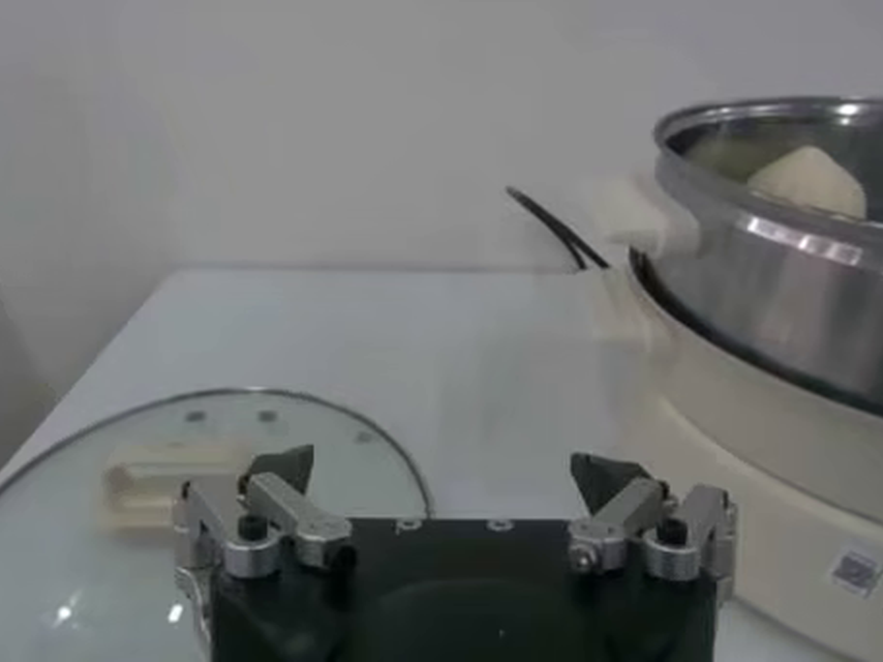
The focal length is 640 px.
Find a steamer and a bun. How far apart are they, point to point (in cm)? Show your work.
Steamer: at (872, 297), depth ~ 23.6 cm
Bun: at (814, 180), depth ~ 38.7 cm
Difference in the image plane ~ 10.5 cm
Depth difference = 38.7 - 23.6 = 15.1 cm
Total distance = sqrt(difference in the image plane**2 + depth difference**2) = sqrt(10.5**2 + 15.1**2) = 18.4 cm
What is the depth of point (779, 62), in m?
0.60
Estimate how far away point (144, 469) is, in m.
0.36
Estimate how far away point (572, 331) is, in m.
0.61
